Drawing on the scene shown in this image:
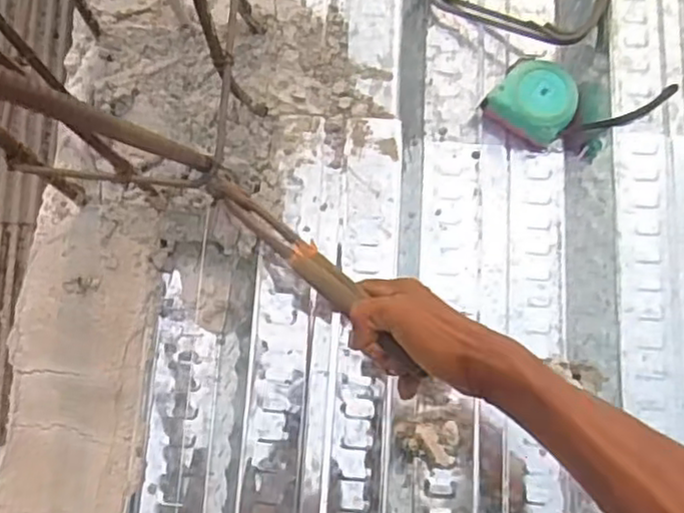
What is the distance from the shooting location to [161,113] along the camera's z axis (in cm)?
68.1

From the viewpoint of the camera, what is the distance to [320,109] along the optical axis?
674mm

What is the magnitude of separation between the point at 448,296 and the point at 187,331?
26.0 centimetres

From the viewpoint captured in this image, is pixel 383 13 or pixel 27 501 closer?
pixel 27 501

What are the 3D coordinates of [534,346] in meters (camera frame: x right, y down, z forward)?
(0.188, 0.088, 0.680)

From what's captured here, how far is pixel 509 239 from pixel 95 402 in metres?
0.44

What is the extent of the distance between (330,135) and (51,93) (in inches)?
15.62

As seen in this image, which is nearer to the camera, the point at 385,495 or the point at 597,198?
the point at 385,495

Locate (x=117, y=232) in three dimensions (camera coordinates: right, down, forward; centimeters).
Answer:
(-22.3, -2.3, 66.5)

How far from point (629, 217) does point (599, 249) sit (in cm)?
4.0

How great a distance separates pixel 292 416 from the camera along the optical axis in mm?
615

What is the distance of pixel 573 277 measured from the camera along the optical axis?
0.69 m

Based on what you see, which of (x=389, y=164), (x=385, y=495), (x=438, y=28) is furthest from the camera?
(x=438, y=28)

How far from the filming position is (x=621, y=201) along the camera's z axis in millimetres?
660

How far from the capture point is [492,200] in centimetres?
70.8

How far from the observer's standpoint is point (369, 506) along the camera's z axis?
603 mm

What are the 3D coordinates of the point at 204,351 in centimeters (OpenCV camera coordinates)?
(-13.5, 9.3, 66.4)

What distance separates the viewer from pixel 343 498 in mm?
602

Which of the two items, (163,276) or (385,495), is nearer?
(385,495)

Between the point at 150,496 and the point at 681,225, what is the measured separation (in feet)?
1.83

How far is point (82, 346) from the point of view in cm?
64.5

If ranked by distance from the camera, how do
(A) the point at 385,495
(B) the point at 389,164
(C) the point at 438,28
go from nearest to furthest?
(A) the point at 385,495
(B) the point at 389,164
(C) the point at 438,28

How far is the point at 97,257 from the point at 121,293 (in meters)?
0.04
